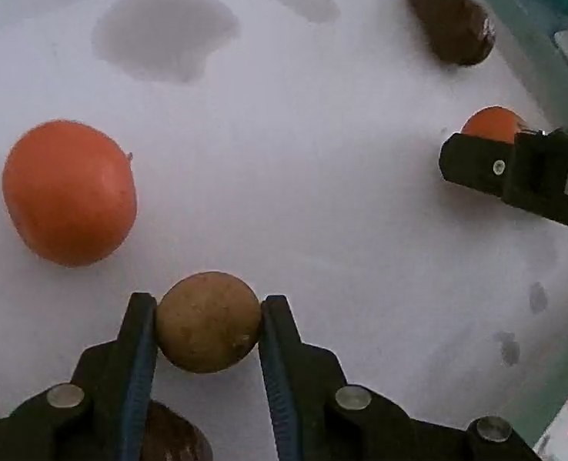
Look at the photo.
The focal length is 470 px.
What's the camera depth reading for pixel column 497, row 276?
a) 84.1 cm b) 18.4 cm c) 39.4 cm
Answer:
b) 18.4 cm
What's the camera depth reading for pixel column 259, row 395?
a) 13.8 cm b) 28.3 cm
Answer:
a) 13.8 cm
What's the camera depth reading for pixel column 469, row 347?
a) 16.9 cm b) 10.2 cm c) 27.9 cm
Answer:
a) 16.9 cm
